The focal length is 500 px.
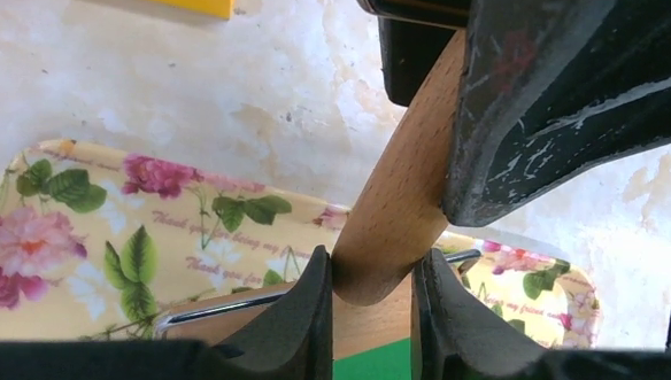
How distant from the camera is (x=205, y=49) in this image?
0.25 m

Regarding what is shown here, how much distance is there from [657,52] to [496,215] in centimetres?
4.9

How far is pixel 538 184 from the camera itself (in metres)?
0.09

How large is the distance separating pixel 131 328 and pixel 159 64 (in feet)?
0.41

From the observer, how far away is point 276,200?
247 millimetres

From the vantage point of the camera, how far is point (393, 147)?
0.11 metres

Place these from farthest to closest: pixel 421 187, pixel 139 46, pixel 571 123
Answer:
pixel 139 46 > pixel 421 187 > pixel 571 123

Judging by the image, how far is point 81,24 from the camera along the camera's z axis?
0.800ft

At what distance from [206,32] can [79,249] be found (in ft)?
0.39

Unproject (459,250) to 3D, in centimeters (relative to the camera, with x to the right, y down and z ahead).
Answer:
(6.7, 3.3, 26.4)

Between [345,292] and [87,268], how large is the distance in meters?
0.14

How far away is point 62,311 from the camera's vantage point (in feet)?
0.73

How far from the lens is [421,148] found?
4.03 inches

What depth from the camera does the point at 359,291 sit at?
0.14 meters

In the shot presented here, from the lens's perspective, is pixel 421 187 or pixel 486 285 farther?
pixel 486 285

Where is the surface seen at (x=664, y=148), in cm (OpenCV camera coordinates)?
(21.8, -2.7, 30.7)

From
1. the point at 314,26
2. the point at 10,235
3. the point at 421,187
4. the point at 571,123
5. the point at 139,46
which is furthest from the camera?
the point at 314,26

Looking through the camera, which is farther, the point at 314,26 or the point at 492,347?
the point at 314,26

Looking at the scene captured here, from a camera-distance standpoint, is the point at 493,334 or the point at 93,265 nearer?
the point at 493,334

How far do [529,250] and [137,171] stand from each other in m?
0.21

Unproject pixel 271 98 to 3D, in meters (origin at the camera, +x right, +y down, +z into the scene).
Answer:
(-0.032, -0.047, 0.257)

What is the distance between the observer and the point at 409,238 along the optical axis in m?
0.12

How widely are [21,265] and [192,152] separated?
85mm
